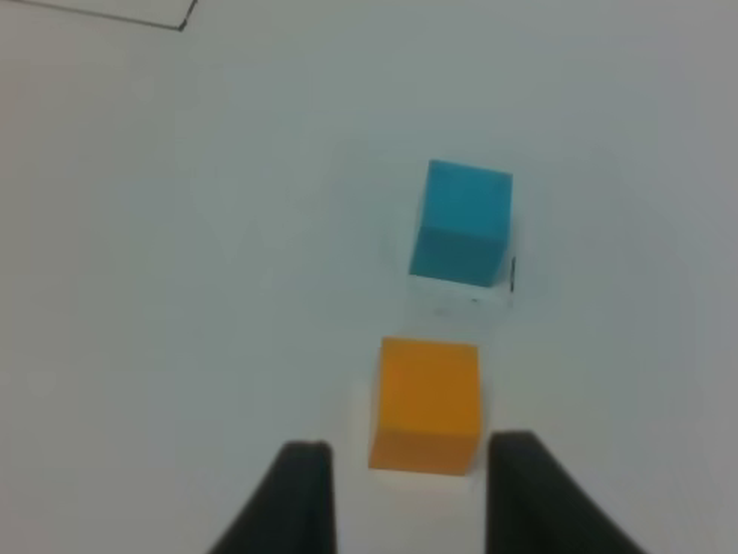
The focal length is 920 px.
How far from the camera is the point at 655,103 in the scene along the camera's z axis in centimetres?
54.0

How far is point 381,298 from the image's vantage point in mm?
431

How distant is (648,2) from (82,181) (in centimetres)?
38.0

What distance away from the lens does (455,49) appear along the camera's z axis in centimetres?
54.8

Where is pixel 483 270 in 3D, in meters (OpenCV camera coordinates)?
(0.054, -0.003, 0.430)

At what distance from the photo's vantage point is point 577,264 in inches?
17.99

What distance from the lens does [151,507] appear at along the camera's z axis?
356 millimetres

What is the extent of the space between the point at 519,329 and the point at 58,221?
223 mm

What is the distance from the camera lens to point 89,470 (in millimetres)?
363

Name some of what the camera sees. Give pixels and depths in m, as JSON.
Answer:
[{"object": "blue cube", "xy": [465, 224], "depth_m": 0.411}, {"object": "orange cube", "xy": [426, 405], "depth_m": 0.352}]

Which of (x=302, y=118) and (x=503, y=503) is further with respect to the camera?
(x=302, y=118)

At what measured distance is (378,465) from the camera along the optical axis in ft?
1.229

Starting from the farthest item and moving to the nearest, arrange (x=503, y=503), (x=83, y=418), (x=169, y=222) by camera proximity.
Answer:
(x=169, y=222)
(x=83, y=418)
(x=503, y=503)

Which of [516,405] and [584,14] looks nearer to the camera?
[516,405]

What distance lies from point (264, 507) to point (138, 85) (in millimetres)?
433

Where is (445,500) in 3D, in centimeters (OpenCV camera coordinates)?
(3.1, 9.0, 37.3)

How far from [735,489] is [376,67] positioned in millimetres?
292

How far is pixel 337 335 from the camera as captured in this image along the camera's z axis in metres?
0.415
